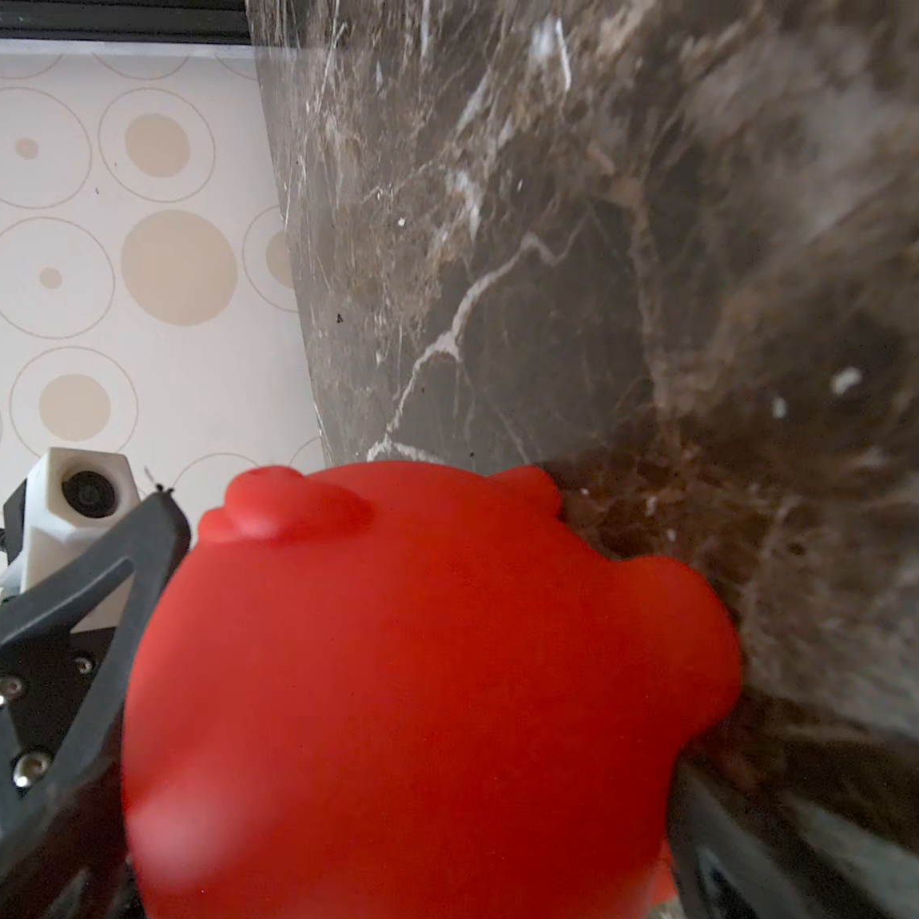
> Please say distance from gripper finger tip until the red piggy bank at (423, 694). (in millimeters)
My estimate: 28 millimeters.
